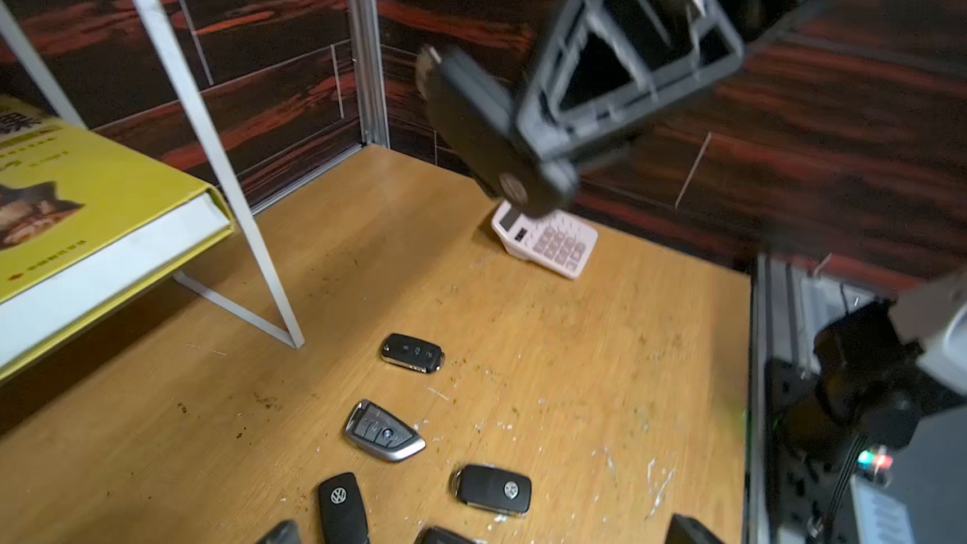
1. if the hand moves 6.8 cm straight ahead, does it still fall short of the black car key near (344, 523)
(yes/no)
yes
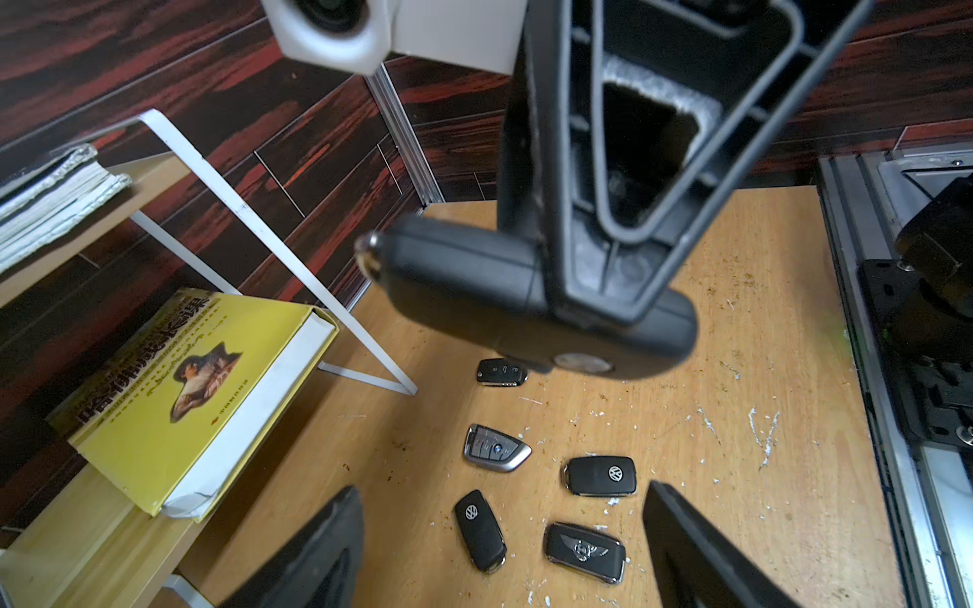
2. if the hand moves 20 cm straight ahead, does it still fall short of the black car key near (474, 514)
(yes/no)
no
